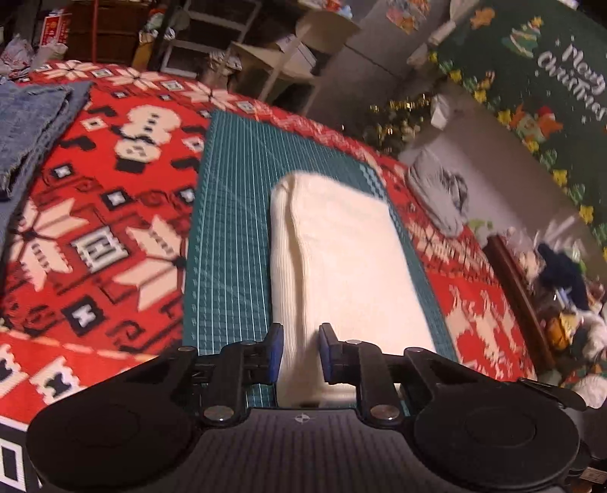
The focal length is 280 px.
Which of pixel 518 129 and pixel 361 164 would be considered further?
pixel 518 129

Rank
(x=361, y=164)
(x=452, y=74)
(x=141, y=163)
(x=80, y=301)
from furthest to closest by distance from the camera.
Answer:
(x=452, y=74) > (x=361, y=164) > (x=141, y=163) > (x=80, y=301)

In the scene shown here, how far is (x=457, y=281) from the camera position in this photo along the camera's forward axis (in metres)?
0.404

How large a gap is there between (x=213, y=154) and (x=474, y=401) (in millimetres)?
310

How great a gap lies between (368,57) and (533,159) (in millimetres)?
1075

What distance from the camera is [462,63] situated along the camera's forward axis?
984 mm

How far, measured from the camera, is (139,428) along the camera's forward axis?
48 mm

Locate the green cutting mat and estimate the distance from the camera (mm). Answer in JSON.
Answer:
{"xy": [228, 228], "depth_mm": 235}

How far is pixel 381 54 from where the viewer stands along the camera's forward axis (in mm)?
1284

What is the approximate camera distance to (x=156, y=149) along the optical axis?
0.808 ft

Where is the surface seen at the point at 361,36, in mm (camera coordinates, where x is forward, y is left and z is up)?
(1172, -324, 1278)

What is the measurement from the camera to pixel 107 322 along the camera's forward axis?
0.142m

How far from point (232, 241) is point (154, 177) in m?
0.099

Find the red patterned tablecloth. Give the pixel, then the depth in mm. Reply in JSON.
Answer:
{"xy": [95, 228], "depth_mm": 169}

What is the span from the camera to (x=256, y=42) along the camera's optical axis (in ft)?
4.435

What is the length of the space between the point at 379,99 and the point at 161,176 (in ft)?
5.833

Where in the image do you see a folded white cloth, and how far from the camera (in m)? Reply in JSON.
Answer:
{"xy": [342, 258], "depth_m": 0.210}

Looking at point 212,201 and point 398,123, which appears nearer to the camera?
point 212,201

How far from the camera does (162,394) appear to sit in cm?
6.2

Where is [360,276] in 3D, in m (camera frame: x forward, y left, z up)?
(0.210, -0.043, -0.009)
